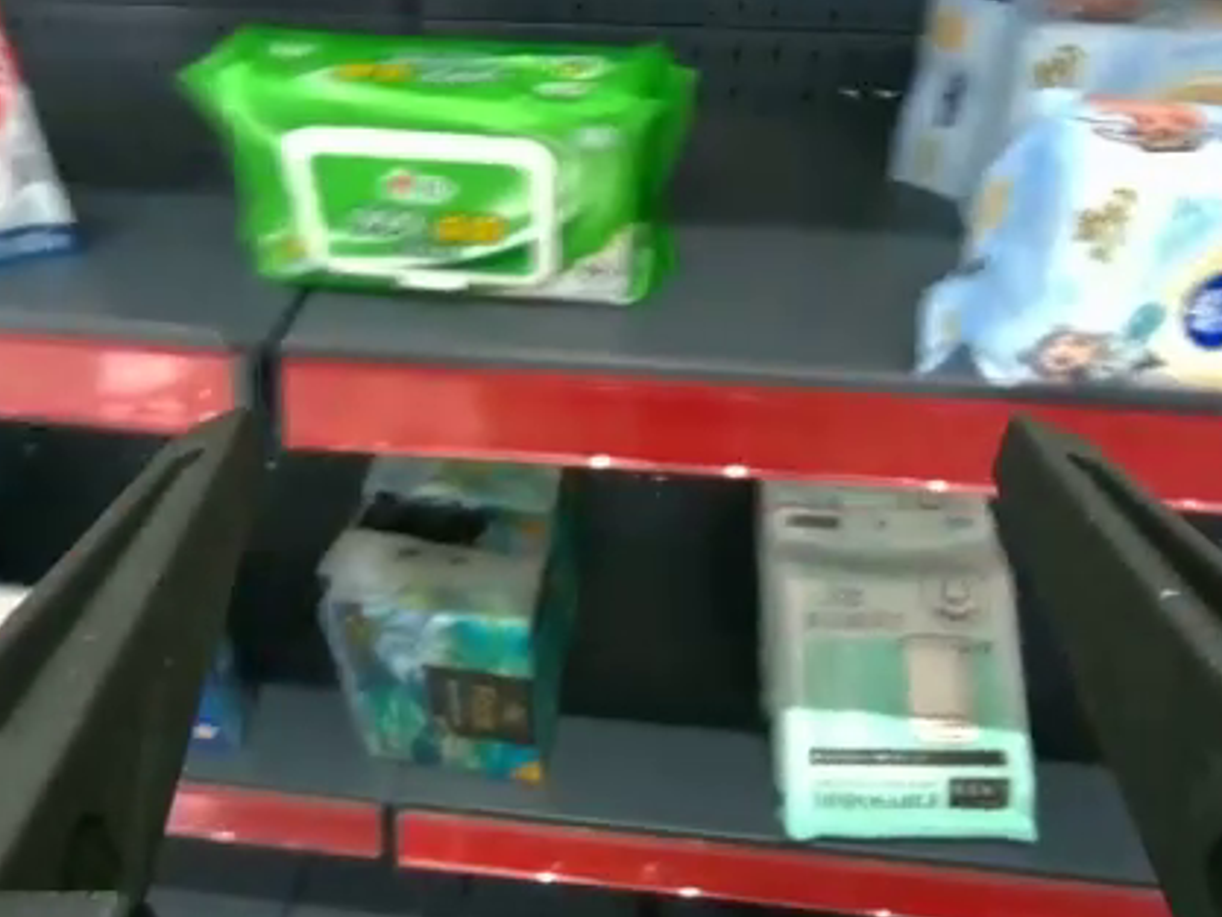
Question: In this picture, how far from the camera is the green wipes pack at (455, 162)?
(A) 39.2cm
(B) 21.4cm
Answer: A

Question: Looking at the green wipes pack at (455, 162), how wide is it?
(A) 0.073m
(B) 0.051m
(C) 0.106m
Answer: C

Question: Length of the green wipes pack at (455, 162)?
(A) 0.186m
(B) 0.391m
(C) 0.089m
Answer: A

